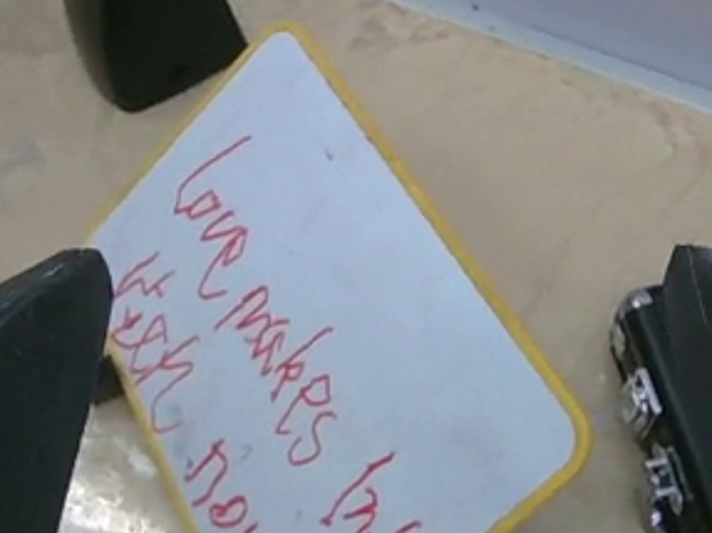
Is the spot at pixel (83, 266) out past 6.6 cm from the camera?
yep

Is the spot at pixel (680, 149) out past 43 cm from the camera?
yep

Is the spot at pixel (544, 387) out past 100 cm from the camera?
nope

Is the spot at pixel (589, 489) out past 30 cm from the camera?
yep

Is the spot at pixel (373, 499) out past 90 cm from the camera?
nope

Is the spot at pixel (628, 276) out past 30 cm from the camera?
yep

